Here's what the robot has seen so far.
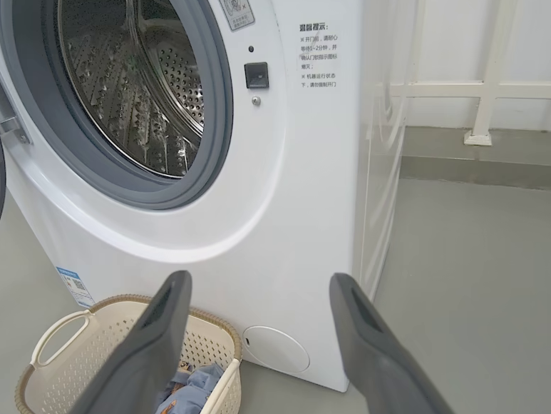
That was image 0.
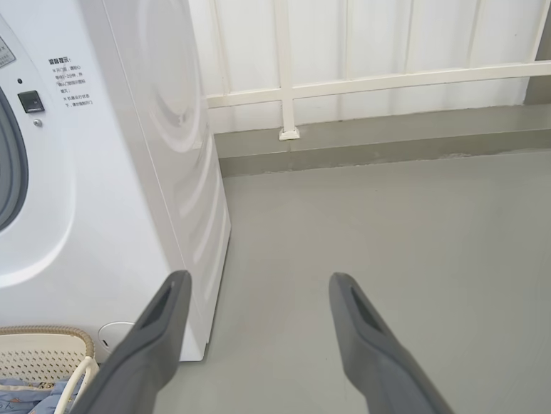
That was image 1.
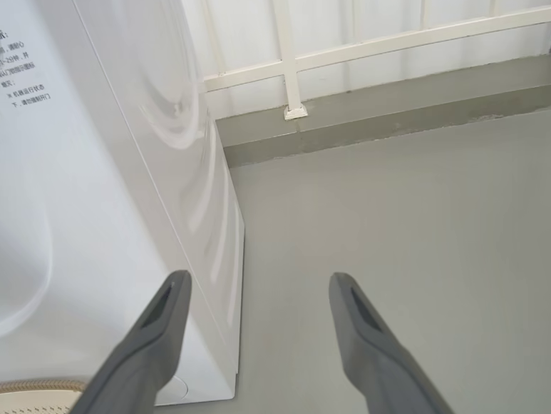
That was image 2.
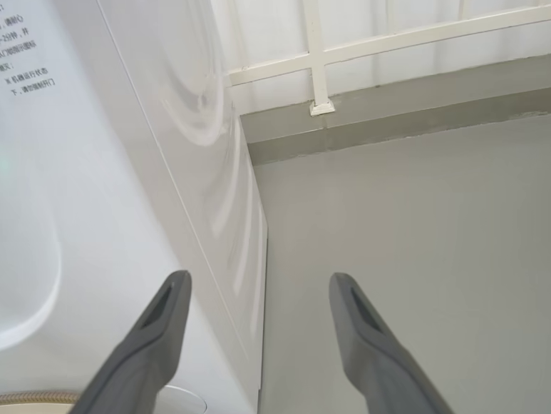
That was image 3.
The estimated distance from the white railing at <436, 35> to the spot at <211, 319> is 37.7 inches.
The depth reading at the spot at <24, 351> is 13.9 inches.
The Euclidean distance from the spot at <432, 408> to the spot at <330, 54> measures 39.5 inches.
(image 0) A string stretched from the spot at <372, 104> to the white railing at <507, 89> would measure 33.1 inches.
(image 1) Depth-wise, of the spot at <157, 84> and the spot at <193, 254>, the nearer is the spot at <157, 84>.
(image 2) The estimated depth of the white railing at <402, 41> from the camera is 40.0 inches.
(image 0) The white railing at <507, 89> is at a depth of 37.5 inches.
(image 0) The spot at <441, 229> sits 33.4 inches from the camera.
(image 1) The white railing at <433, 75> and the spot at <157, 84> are 37.5 inches apart.
